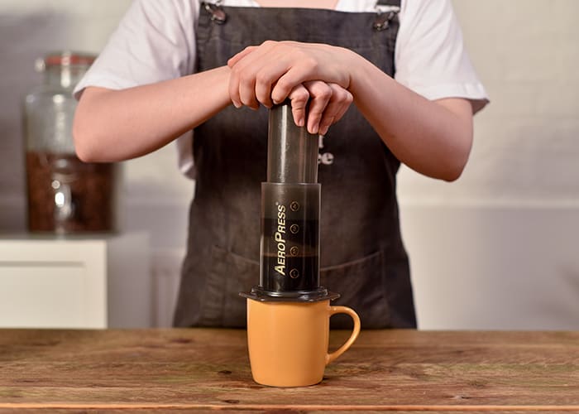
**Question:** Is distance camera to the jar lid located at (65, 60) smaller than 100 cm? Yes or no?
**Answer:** No.

